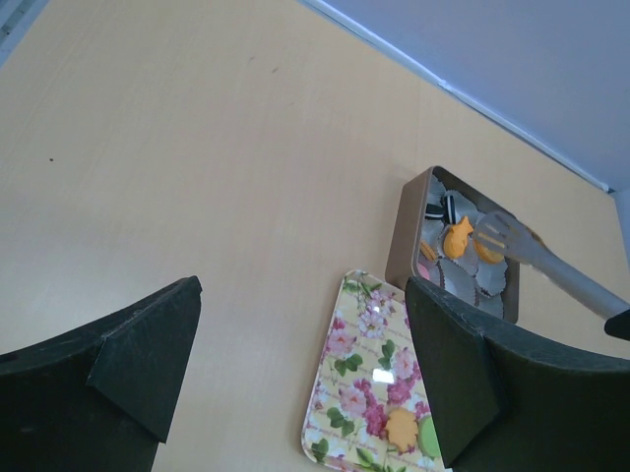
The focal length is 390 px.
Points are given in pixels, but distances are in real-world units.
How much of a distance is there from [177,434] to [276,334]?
0.414 feet

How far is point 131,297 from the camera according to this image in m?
0.348

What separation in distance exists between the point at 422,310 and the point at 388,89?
1.843 ft

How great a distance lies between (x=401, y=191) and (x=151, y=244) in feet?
1.132

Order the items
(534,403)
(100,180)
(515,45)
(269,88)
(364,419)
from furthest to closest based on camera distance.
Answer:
(515,45), (269,88), (364,419), (100,180), (534,403)

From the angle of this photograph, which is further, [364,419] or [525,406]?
[364,419]

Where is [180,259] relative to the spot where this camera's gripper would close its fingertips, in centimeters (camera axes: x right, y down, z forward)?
(-13.0, 0.1, 23.1)

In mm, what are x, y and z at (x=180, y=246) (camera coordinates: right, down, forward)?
(-137, 5, 384)

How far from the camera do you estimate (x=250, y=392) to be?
371mm

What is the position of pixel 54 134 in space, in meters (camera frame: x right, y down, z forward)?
(-0.250, -0.102, 0.362)

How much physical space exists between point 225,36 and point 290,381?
1.417 feet

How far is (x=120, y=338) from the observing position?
9.0 cm

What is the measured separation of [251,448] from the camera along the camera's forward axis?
35.5 centimetres

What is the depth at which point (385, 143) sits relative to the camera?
0.575m

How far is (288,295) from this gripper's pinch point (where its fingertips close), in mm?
277

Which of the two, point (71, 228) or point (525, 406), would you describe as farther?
point (71, 228)

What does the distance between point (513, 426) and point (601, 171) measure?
1012 millimetres

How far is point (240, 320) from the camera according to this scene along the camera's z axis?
38.9 centimetres

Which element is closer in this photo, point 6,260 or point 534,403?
point 534,403

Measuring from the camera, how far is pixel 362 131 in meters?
0.559

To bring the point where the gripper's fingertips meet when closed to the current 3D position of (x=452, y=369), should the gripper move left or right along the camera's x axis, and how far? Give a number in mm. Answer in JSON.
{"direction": "right", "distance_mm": 42}

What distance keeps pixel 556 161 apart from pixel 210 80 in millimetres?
730

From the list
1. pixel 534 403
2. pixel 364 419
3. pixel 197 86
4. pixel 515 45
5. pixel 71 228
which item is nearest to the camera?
pixel 534 403

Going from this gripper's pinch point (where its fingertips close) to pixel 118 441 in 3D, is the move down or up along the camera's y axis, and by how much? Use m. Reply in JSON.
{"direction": "down", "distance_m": 0.031}

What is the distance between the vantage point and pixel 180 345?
0.128 m

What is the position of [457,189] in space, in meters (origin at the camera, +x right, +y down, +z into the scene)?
(0.204, -0.077, 0.562)

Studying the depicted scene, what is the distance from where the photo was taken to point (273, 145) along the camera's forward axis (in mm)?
477
